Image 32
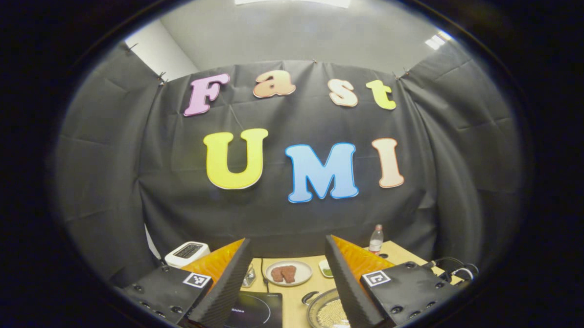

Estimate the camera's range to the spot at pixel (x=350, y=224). 75.7 cm
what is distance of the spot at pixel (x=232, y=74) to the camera 84.6 cm
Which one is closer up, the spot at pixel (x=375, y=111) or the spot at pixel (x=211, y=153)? the spot at pixel (x=211, y=153)
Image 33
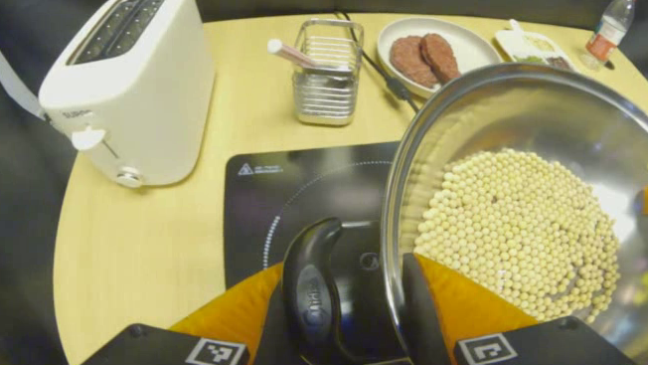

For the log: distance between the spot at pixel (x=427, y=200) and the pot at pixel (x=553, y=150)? 14.1 cm
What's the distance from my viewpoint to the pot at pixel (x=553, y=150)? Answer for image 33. 22.5 cm
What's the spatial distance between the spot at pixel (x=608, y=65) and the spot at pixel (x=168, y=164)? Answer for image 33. 91.4 cm
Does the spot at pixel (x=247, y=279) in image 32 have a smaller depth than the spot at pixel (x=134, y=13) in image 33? no
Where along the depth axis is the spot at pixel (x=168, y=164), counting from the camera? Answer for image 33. 27.9 cm
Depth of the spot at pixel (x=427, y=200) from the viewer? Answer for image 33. 19.7 cm
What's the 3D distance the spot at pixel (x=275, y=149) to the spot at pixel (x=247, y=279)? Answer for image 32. 70.4 cm
